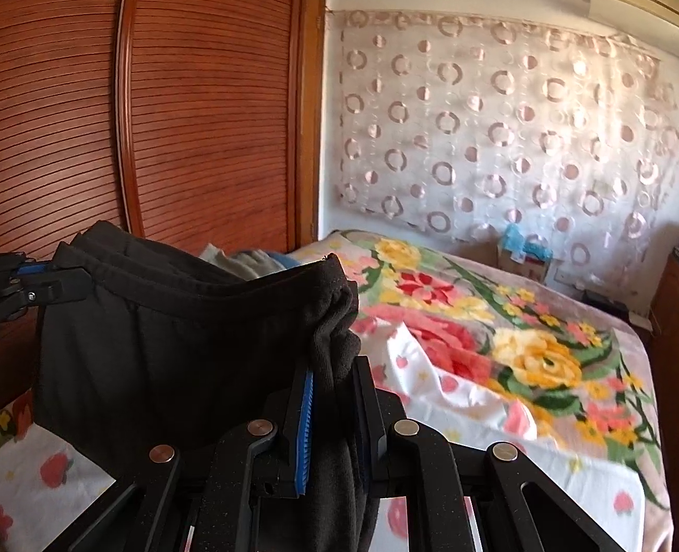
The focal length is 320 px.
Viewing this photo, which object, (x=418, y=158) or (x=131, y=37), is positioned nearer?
(x=131, y=37)

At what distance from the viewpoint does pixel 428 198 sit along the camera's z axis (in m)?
1.935

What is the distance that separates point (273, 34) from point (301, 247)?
0.921 meters

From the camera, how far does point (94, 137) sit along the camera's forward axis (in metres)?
0.577

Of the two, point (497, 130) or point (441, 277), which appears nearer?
point (441, 277)

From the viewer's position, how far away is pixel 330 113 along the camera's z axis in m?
2.048

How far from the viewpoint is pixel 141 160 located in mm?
717

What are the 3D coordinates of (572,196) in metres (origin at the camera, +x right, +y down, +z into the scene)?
(1.281, -0.449, 1.441)

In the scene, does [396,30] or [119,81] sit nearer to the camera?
[119,81]

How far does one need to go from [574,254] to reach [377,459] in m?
1.974

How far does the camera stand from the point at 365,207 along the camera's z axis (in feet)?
7.189

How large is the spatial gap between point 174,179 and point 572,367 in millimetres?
1295

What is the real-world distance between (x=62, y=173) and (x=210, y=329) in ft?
2.436

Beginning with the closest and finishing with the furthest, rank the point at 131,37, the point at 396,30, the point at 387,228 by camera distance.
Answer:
the point at 131,37, the point at 396,30, the point at 387,228

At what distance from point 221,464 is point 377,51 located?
220.0 centimetres

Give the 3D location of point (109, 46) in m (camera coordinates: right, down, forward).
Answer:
(-0.556, -0.572, 0.505)

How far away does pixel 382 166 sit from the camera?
6.603 feet

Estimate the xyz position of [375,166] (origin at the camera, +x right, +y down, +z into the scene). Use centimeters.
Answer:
(23.3, -70.6, 204.0)

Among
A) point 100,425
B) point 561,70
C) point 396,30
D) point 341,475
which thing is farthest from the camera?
point 396,30

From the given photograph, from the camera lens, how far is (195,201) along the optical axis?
3.046 ft

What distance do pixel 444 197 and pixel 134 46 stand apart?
174.8 cm

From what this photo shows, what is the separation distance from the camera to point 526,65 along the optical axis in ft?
4.232

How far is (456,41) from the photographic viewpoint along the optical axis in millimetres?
1435
